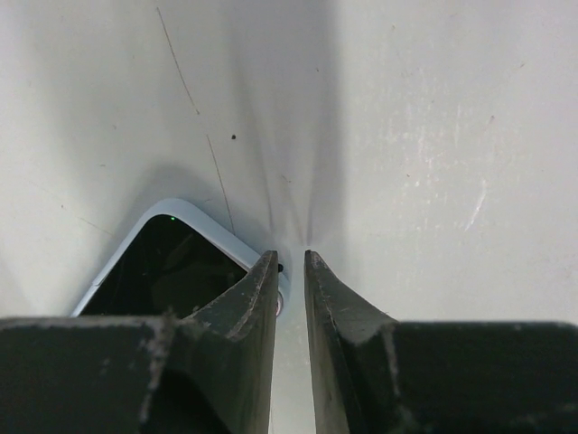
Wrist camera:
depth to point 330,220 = 15cm.
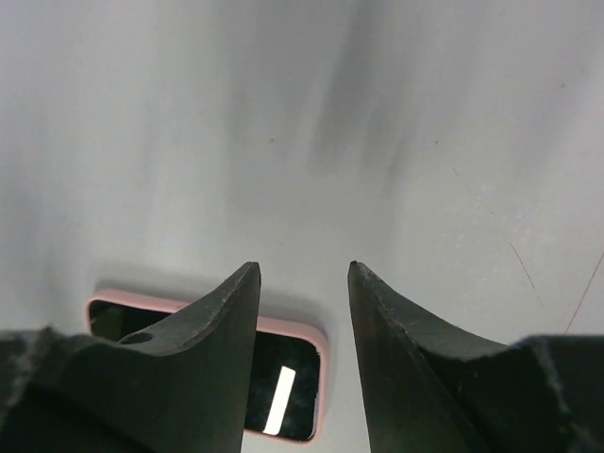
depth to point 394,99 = 17cm.
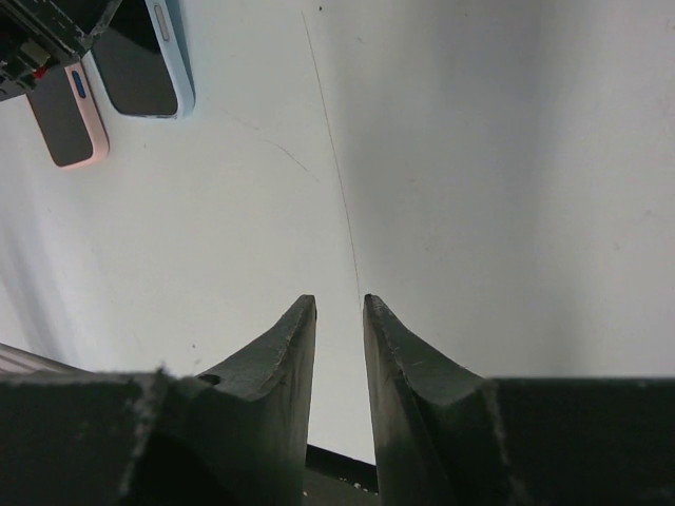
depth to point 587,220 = 17cm.
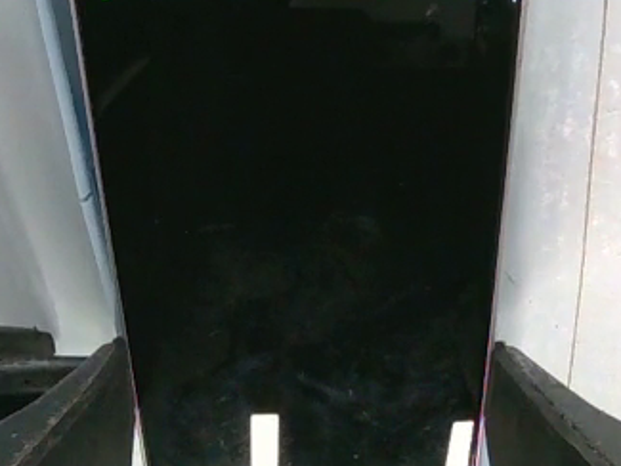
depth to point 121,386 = 13cm.
